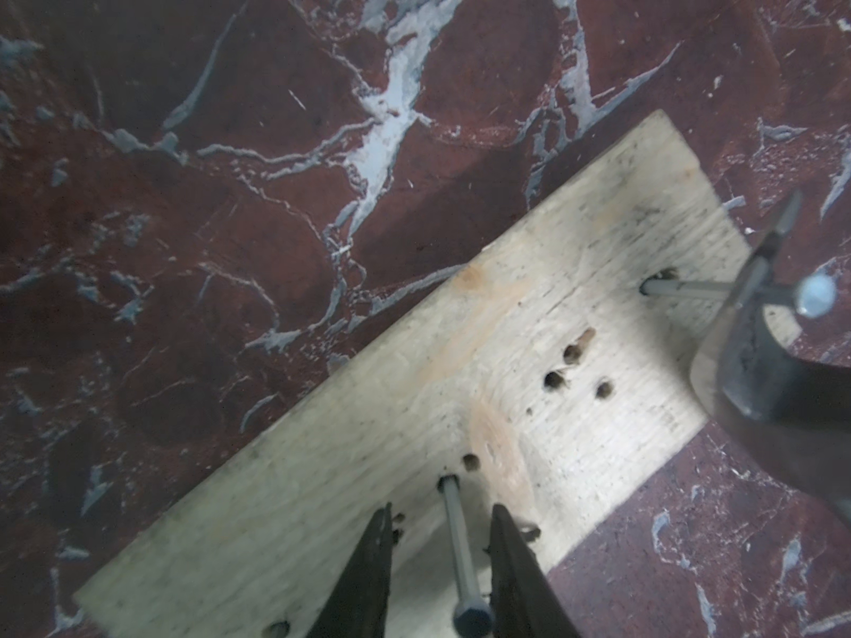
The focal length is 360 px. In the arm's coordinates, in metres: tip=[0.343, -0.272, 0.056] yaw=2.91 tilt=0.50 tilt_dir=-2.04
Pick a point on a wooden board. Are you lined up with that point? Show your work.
Wooden board: pixel (240, 559)
Spot straight below the gripper: (440, 520)
Gap right in the picture ≈ -0.052 m
Gap up in the picture ≈ -0.008 m
Picture right, in the arm's axes = (cos(yaw), sin(yaw)) = (cos(2.91), sin(2.91)) = (-0.973, 0.230)
Picture up, in the arm's axes = (-sin(yaw), cos(yaw)) = (-0.230, -0.973)
Move = gap right × picture right + gap up × picture up = -0.052 × (-0.973, 0.230) + (-0.008) × (-0.230, -0.973) = (0.052, -0.004) m
New position = tip + move = (0.343, -0.272) + (0.052, -0.004) = (0.395, -0.276) m
Length of the move = √(0.052² + (-0.004)²) = 0.052 m
Lined up (within 0.02 m)? 0.052 ≥ 0.02, so no
